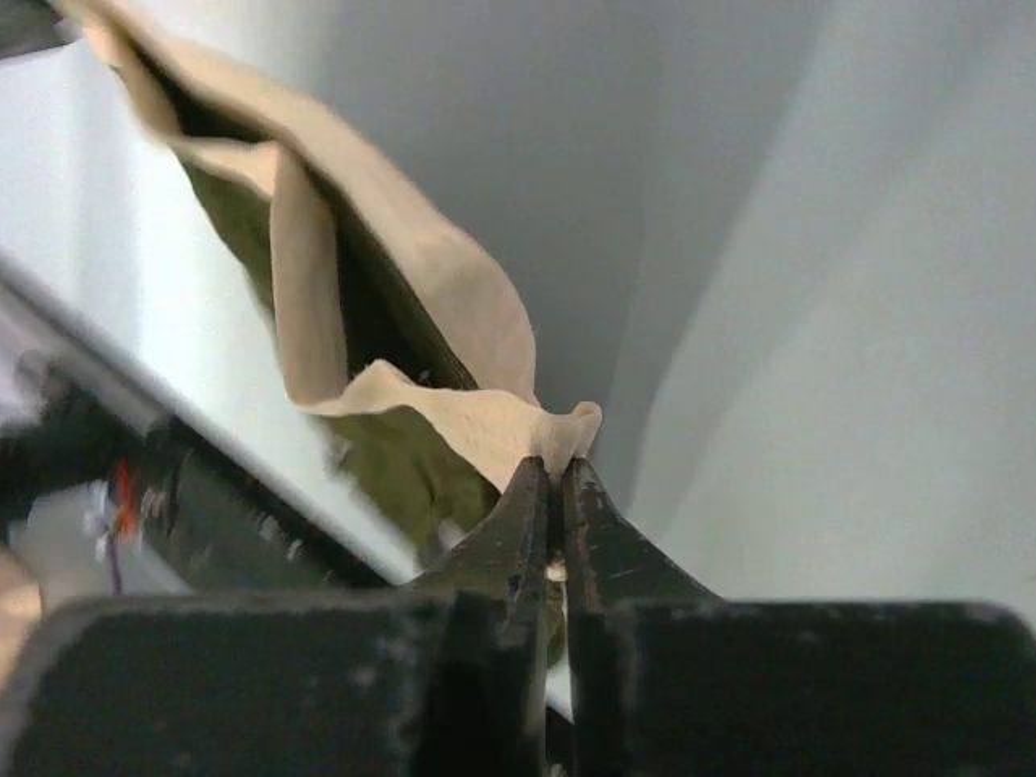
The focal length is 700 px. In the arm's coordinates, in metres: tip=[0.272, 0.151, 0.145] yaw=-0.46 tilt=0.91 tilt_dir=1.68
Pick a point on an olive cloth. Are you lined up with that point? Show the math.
Olive cloth: pixel (390, 300)
Going straight down, the gripper lands at: (753, 395)
Offset right in the image ~ -0.076 m
Offset up in the image ~ 0.035 m
Image right, in the arm's axes = (cos(yaw), sin(yaw)) = (cos(-0.46), sin(-0.46)) = (0.896, -0.444)
Image up, in the arm's axes = (-sin(yaw), cos(yaw)) = (0.444, 0.896)
Move = offset right * image right + offset up * image up = -0.076 * (0.896, -0.444) + 0.035 * (0.444, 0.896) = (-0.053, 0.065) m
New position = tip + move = (0.272, 0.151) + (-0.053, 0.065) = (0.219, 0.216) m
Length of the move = sqrt((-0.053)**2 + 0.065**2) = 0.084 m
Lined up (within 0.02 m)? 0.084 >= 0.02, so no
